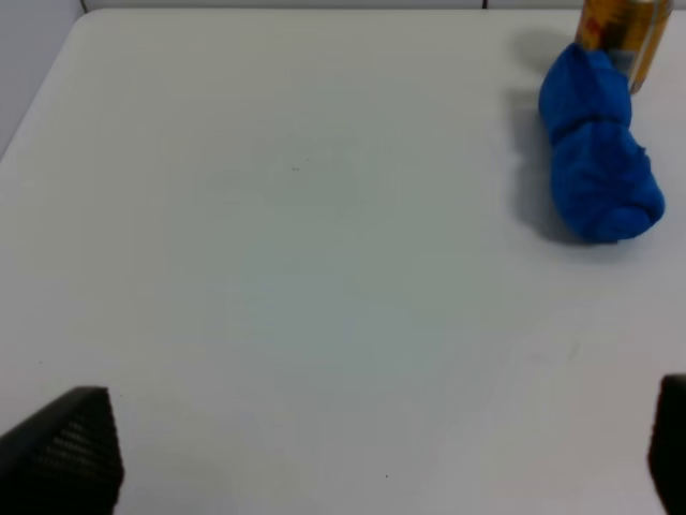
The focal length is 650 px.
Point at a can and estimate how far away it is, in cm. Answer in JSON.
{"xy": [620, 27], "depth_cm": 47.4}
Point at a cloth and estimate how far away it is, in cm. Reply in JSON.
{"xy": [608, 199], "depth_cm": 41.0}
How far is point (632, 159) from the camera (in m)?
0.406
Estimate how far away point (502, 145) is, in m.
0.512
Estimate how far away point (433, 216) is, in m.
0.466
